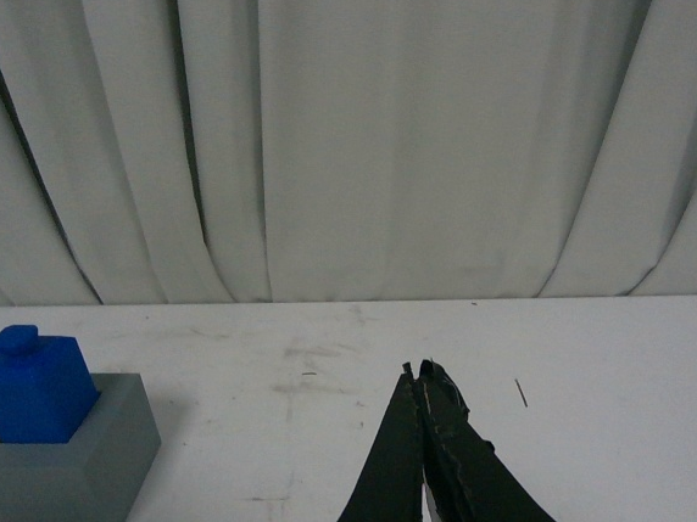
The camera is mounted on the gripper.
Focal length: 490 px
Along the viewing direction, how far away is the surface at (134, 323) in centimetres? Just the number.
57.7
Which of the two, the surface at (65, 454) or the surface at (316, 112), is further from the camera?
surface at (316, 112)
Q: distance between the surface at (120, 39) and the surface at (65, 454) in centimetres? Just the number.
32.6
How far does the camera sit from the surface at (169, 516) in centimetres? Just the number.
35.6
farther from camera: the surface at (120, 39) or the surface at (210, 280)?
surface at (210, 280)
